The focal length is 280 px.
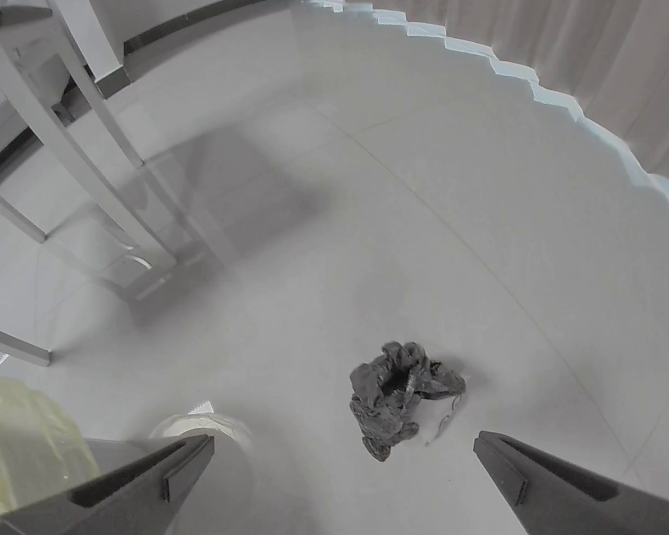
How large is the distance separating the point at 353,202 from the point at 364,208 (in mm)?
24

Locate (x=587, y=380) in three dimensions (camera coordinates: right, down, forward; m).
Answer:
(0.375, 0.156, 0.308)

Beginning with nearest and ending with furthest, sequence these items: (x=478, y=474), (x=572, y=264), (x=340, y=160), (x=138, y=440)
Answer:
(x=478, y=474), (x=138, y=440), (x=572, y=264), (x=340, y=160)

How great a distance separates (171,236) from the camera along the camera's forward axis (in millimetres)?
491

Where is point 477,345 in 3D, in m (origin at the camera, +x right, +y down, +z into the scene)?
(0.197, 0.104, 0.353)

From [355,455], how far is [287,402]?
10.9cm

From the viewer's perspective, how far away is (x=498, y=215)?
1.514ft

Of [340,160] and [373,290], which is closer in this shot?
[373,290]

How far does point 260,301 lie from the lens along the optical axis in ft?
1.35

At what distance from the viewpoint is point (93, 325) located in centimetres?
41.2

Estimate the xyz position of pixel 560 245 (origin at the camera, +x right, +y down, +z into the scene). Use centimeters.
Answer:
(40.1, -4.8, 42.4)

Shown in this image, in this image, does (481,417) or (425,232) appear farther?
(425,232)

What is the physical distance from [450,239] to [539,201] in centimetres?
22.9

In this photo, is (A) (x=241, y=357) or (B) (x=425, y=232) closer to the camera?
(A) (x=241, y=357)

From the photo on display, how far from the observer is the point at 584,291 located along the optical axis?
14.85 inches

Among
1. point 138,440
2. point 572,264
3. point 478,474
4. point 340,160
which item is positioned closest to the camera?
point 478,474

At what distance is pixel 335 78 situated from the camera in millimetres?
746

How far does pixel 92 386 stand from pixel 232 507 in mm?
309

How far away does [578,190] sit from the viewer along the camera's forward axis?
19.29 inches

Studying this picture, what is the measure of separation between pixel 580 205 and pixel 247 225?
0.66 metres

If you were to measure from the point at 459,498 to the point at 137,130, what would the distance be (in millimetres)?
1130

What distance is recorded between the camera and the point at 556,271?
399mm

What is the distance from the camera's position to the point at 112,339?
397 mm
